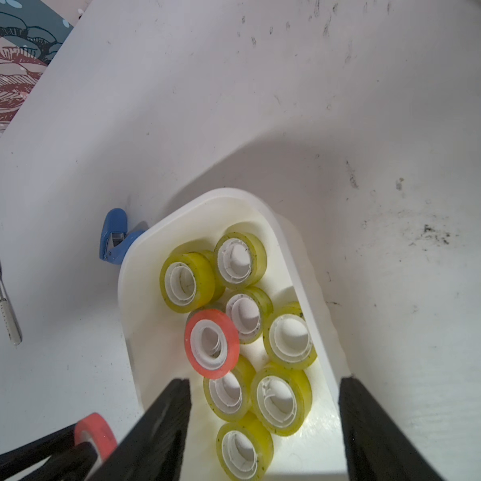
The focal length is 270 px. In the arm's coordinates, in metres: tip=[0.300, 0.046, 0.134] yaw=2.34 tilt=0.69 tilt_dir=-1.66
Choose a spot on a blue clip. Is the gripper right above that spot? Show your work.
Blue clip: at (118, 239)
Going straight down, the gripper lands at: (314, 341)
Gap right in the image ≈ -0.253 m
Gap up in the image ≈ 0.056 m
Image right, in the arm's axes = (cos(yaw), sin(yaw)) = (cos(2.34), sin(2.34)) = (-0.696, 0.718)
Image up, in the arm's axes = (-sin(yaw), cos(yaw)) = (-0.718, -0.696)
Move = gap right × image right + gap up × image up = -0.253 × (-0.696, 0.718) + 0.056 × (-0.718, -0.696) = (0.136, -0.221) m
New position = tip + move = (0.300, 0.046) + (0.136, -0.221) = (0.436, -0.175) m
Length of the move = √(0.136² + (-0.221)²) = 0.259 m
Lined up (within 0.02 m)? 0.259 ≥ 0.02, so no
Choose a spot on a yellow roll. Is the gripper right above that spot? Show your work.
Yellow roll: at (280, 388)
Going straight down, the gripper lands at: (314, 341)
Gap right in the image ≈ -0.049 m
Gap up in the image ≈ -0.061 m
Image right, in the arm's axes = (cos(yaw), sin(yaw)) = (cos(2.34), sin(2.34)) = (-0.696, 0.718)
Image up, in the arm's axes = (-sin(yaw), cos(yaw)) = (-0.718, -0.696)
Move = gap right × image right + gap up × image up = -0.049 × (-0.696, 0.718) + (-0.061) × (-0.718, -0.696) = (0.078, 0.007) m
New position = tip + move = (0.300, 0.046) + (0.078, 0.007) = (0.378, 0.053) m
Length of the move = √(0.078² + 0.007²) = 0.078 m
Lined up (within 0.02 m)? 0.078 ≥ 0.02, so no
